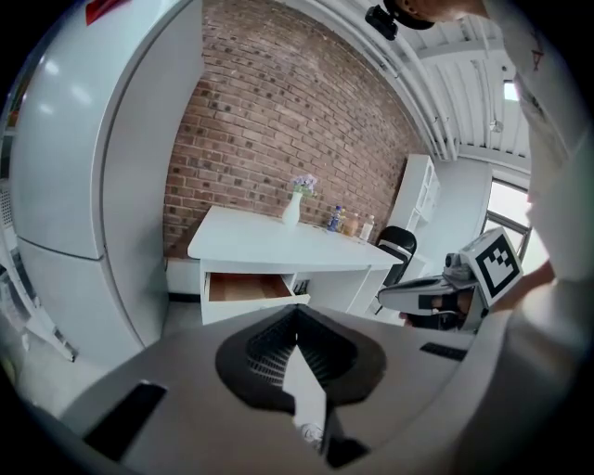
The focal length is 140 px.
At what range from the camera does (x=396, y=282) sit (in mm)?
1239

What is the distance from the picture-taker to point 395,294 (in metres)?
0.156

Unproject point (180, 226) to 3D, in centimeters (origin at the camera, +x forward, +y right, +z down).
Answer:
(71.4, -70.0, -5.6)

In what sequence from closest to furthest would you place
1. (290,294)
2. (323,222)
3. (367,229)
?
(290,294)
(367,229)
(323,222)

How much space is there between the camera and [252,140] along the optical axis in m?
0.717

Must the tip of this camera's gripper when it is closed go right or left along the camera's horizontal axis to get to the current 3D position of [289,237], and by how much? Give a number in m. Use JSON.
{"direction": "left", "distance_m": 0.038}

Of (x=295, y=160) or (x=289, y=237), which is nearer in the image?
(x=289, y=237)

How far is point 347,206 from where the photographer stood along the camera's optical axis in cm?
122.6

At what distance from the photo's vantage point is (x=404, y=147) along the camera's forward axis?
130.7 cm

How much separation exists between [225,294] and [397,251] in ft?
5.321

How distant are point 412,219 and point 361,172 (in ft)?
2.943

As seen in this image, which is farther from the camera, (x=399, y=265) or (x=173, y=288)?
(x=399, y=265)

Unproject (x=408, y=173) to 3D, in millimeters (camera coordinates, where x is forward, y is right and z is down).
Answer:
(1318, 1345, -752)

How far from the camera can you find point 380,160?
1.202 metres

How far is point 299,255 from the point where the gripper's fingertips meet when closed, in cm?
35.9

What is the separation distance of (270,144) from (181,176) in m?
0.556

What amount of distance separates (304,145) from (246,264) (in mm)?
866

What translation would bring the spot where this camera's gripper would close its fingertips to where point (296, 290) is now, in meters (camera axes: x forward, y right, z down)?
(1.095, 0.000, 0.437)

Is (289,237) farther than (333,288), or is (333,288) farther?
(333,288)

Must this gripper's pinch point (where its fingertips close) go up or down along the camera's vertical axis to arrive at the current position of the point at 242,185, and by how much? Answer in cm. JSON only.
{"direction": "up", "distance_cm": 36.4}

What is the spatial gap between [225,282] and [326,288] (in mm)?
752

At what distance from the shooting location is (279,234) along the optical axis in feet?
2.085

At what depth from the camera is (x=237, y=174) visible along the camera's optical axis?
0.759 metres

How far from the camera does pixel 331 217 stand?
1087mm

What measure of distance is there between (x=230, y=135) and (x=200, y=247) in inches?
27.61

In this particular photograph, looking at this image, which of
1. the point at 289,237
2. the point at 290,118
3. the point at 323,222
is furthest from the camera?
the point at 323,222

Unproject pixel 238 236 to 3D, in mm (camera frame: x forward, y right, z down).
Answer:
(462, -198, 0)
